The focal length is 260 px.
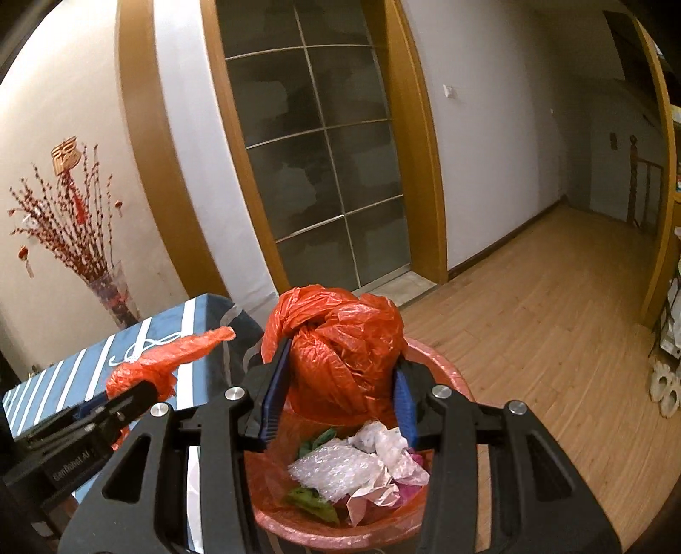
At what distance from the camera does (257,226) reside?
3.286 ft

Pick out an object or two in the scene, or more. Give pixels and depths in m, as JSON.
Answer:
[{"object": "orange strip", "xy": [170, 358], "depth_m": 0.146}]

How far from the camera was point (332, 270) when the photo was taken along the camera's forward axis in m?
1.606

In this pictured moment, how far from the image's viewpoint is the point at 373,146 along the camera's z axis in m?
1.426

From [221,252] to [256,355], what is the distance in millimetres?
487

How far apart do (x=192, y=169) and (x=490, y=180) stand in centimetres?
186.0

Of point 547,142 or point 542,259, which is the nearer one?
point 542,259

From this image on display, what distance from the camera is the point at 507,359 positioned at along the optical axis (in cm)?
103.4

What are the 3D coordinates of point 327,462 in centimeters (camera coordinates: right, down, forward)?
(-1.8, 27.4, 31.9)

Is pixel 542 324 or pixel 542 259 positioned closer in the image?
pixel 542 324

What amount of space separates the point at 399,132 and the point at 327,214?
26.48 inches

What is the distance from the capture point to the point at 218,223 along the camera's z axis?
93.2cm

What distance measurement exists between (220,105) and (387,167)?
3.491ft

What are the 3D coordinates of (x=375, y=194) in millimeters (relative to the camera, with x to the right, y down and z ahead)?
(221, -508, 1553)

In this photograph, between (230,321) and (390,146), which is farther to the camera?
(390,146)

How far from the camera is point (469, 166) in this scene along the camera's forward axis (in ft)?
4.761

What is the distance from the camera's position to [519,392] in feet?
2.851

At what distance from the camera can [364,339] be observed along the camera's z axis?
4.18 inches
